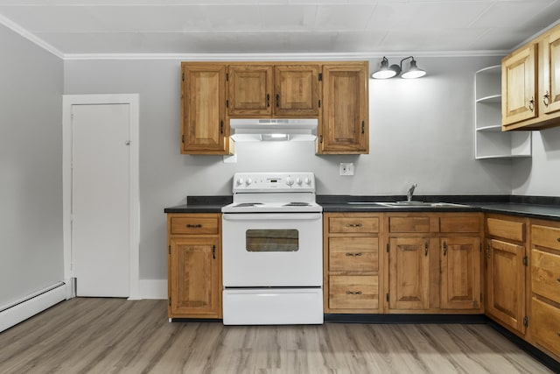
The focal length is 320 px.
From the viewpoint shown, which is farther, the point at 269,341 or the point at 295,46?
the point at 295,46

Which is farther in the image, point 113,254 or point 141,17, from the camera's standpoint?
point 113,254

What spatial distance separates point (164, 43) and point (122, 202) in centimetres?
158

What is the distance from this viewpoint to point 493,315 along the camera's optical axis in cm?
243

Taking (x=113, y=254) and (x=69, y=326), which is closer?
(x=69, y=326)

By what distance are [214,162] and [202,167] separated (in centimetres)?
13

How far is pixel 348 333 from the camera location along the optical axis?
7.89 feet

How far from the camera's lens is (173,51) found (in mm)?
3115

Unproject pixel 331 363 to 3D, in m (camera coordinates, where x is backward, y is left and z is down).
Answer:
(-1.99, -0.32, 1.10)

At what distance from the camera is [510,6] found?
2318mm

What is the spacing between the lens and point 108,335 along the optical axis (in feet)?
7.89

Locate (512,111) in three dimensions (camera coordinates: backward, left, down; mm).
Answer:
(-2602, -1899, -615)

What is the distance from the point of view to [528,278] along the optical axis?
6.79 ft

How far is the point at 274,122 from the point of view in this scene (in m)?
2.76

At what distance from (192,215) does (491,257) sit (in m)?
2.34

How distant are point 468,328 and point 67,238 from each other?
12.2 feet

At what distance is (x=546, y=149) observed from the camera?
107 inches

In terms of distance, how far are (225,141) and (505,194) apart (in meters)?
2.76

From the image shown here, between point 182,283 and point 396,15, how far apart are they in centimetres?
268

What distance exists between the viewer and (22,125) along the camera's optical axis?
270 centimetres

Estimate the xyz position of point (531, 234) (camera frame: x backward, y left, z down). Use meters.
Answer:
(-2.05, -1.62, 0.30)
